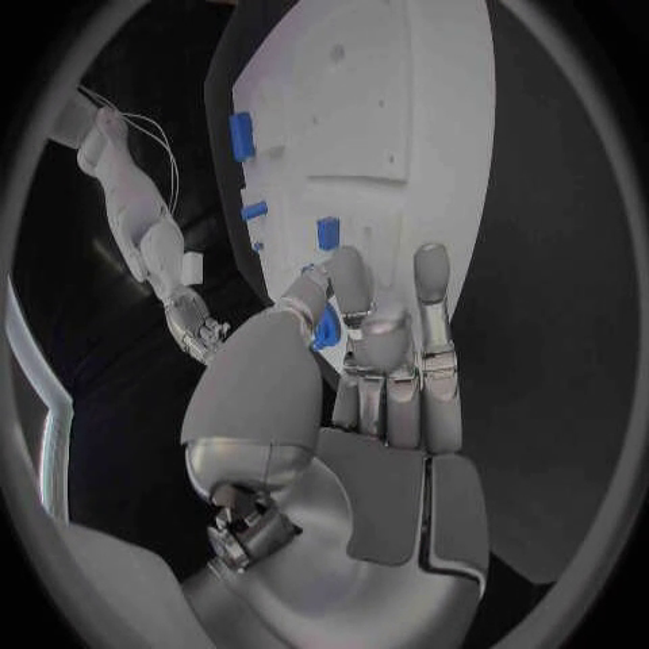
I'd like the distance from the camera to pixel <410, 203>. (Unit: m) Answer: Roughly 0.107m
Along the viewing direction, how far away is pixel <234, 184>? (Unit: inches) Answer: Roughly 14.0in
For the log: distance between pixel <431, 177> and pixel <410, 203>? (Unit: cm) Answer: Roughly 2.1cm
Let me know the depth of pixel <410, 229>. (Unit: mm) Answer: Roughly 115mm
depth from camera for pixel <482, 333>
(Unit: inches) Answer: Roughly 4.0in
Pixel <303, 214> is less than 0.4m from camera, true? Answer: Yes
